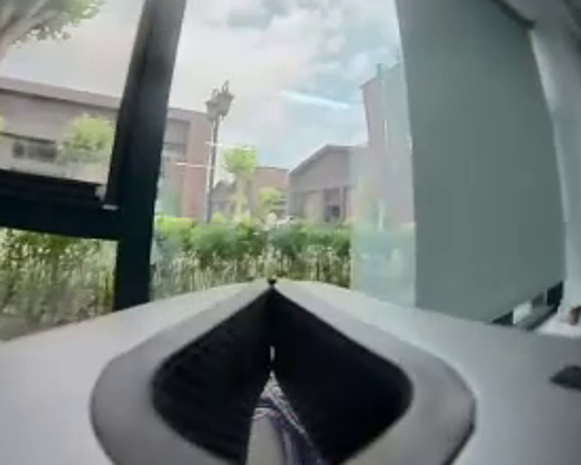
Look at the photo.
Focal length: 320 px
Q1. Point (7, 170) and point (320, 94): which is further from the camera?
A1. point (320, 94)

Q2. What's the distance between point (320, 94) and point (508, 72)?
A2. around 1446 mm

Q3. which is deeper point (497, 115) or point (368, 218)
A3. point (497, 115)

